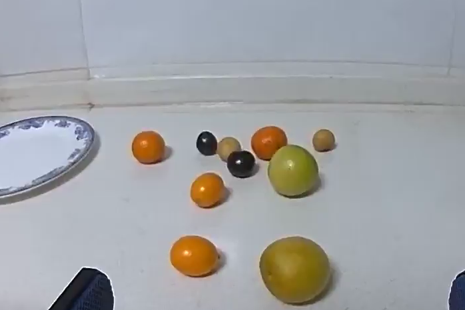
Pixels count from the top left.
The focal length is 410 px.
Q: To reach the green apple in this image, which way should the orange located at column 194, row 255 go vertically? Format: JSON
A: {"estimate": "up"}
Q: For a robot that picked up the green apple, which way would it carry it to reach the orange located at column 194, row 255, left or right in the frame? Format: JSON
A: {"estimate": "left"}
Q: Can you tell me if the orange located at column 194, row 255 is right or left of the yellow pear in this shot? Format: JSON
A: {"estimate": "left"}
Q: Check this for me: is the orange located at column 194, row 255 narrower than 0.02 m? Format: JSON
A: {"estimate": false}
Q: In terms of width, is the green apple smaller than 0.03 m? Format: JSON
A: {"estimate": false}
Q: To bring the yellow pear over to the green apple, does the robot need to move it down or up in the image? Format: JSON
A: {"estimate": "up"}
